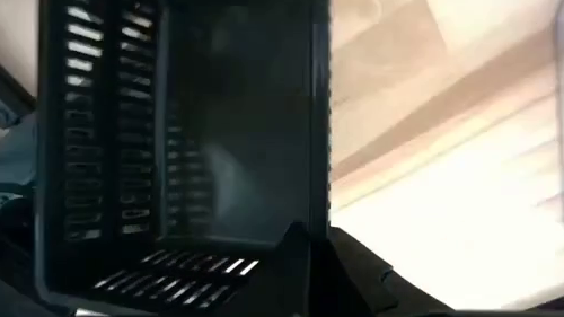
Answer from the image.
[request] In this image, which is closer: the spot at pixel (359,245) or the black perforated basket located at (183,128)? Tell me briefly.
[reply] The spot at pixel (359,245).
[request] What is the distance between the camera and the spot at pixel (487,174)? Tell me briefly.
[reply] It's about 30.1 cm away.
[request] What's the distance to the spot at pixel (351,129) from the camera position? Tell me briefly.
[reply] Roughly 28.2 cm.
[request] Tell me the distance between the camera and the spot at pixel (270,291). Tell me briefly.
[reply] Looks like 6.4 cm.
[request] Determine the distance from the spot at pixel (351,129) to the black perforated basket located at (183,128). Tell me briefly.
[reply] About 14.4 cm, straight-line.
[request] What's the distance from my viewpoint to the spot at pixel (24,139)? Tell me briefly.
[reply] Depth: 26.0 cm.
